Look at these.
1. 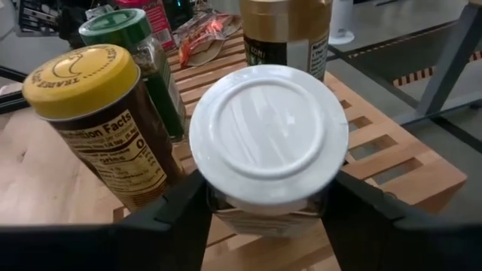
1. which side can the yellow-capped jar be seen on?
left
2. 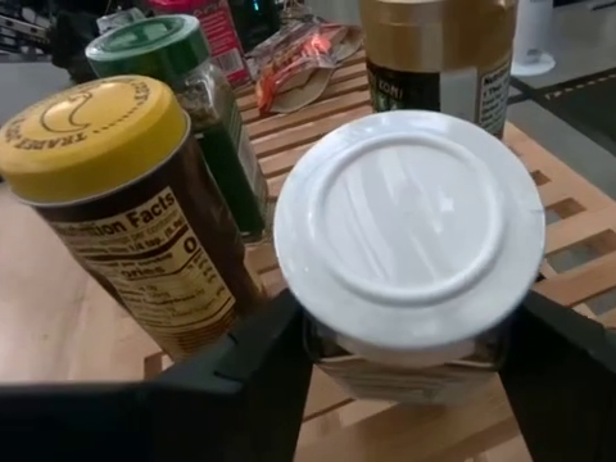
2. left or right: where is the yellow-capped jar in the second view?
left
